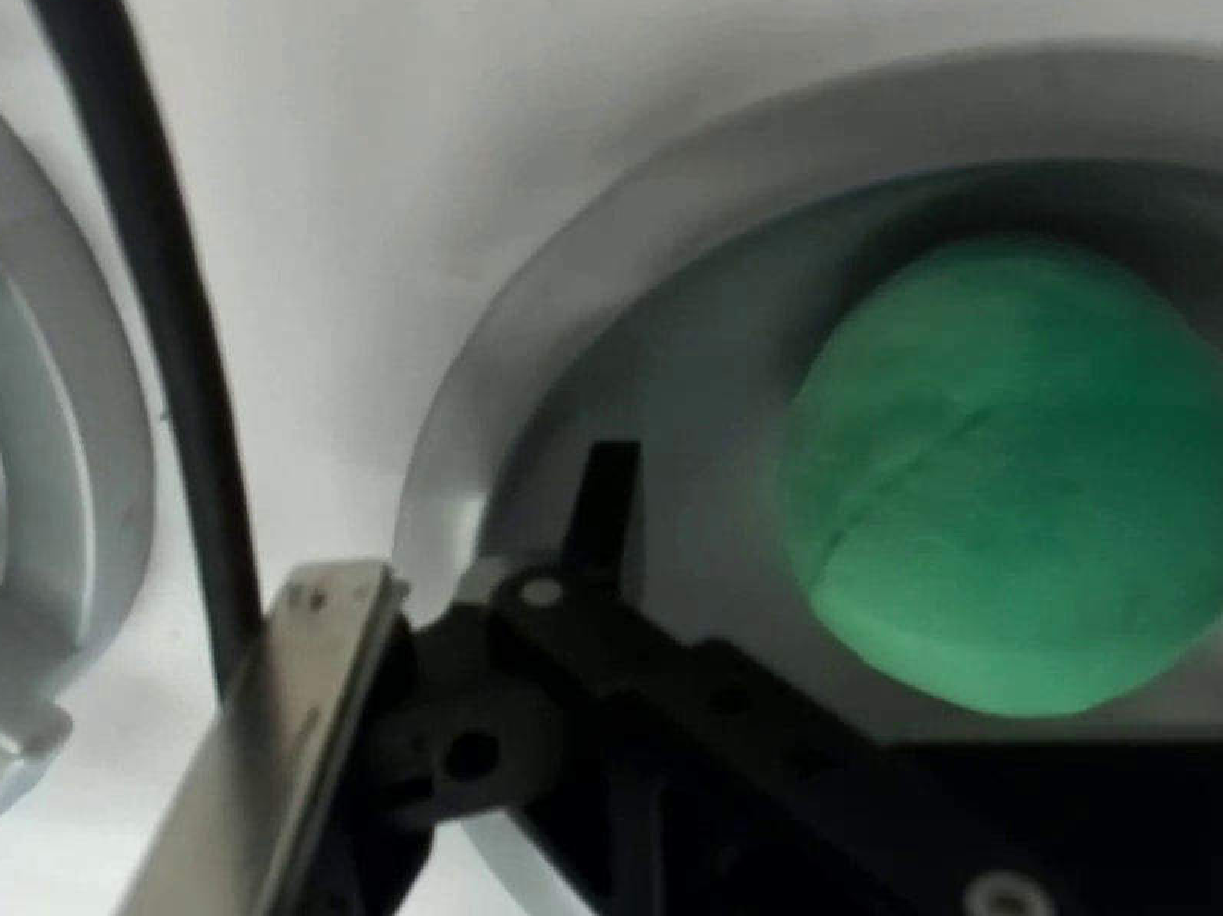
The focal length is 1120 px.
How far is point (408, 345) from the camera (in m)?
0.13
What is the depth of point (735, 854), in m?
0.08
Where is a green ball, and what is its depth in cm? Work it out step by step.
Pixel: (1028, 457)
Opposite edges: (849, 316), (1186, 653)
Span in pixels = sqrt((1186 - 849)^2 + (653 - 316)^2) = 477 px
Physical span ≈ 5.0 cm
Depth = focal length * physical span / span in pixels = 1120 * 5.0 / 477 = 11.7 cm
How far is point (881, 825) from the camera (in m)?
0.08
